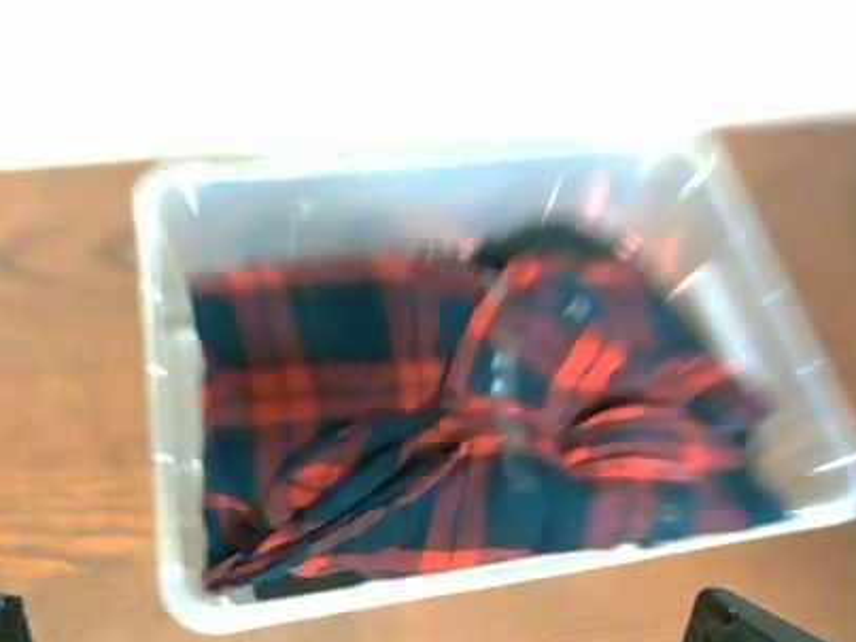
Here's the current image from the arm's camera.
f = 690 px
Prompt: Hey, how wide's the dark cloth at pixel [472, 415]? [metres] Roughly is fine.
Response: I'd estimate 0.16 metres.

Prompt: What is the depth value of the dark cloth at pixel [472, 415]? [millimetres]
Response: About 359 millimetres from the camera.

